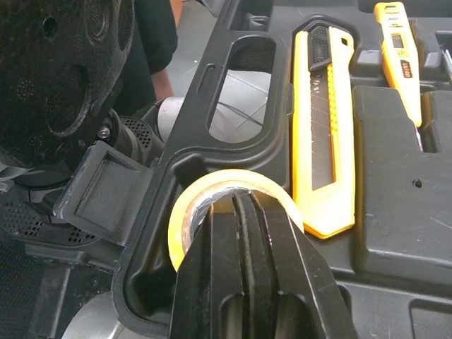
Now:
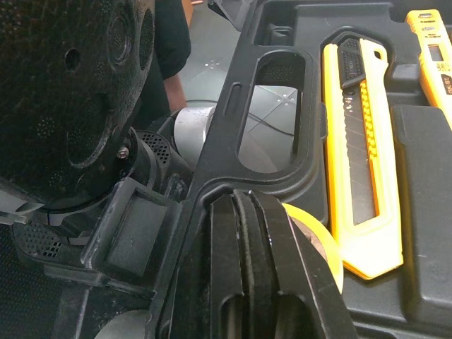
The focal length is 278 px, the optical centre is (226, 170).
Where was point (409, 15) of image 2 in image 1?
[377, 7]
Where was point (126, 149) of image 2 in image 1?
[107, 129]
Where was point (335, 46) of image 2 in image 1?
[306, 33]
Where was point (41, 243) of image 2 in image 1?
[22, 223]
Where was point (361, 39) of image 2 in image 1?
[330, 27]
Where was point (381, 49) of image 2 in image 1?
[348, 36]
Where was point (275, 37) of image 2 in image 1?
[252, 26]
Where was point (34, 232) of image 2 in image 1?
[16, 212]
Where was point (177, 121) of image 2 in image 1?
[161, 109]
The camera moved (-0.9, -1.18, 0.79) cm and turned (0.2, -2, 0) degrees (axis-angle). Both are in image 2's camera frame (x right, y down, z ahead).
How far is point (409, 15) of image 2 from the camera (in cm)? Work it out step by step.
Same point in image 1: (377, 7)
Lens distortion: small
Without the rotation = (377, 7) rotated by (-0.2, 2, 0) degrees = (389, 5)
Shift in x = 389 - 409 = -20 px
Pixels from centre = 389 - 226 = 163 px
Depth = (focal length * move right - pixels from centre * move ahead) / shift = (278 * (-0.9) - 163 * 0.79) / (-20) = (-250.2 - 128.77) / (-20) = -378.97 / (-20) = 18.9 cm
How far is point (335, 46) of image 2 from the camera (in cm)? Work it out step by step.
Same point in image 1: (306, 33)
Lens distortion: small
Without the rotation = (306, 33) rotated by (-0.2, 2, 0) degrees = (316, 33)
Shift in x = 316 - 335 = -19 px
Pixels from centre = 316 - 226 = 90 px
Depth = (focal length * move right - pixels from centre * move ahead) / shift = (278 * (-0.9) - 90 * 0.79) / (-19) = (-250.2 - 71.1) / (-19) = -321.3 / (-19) = 16.9 cm
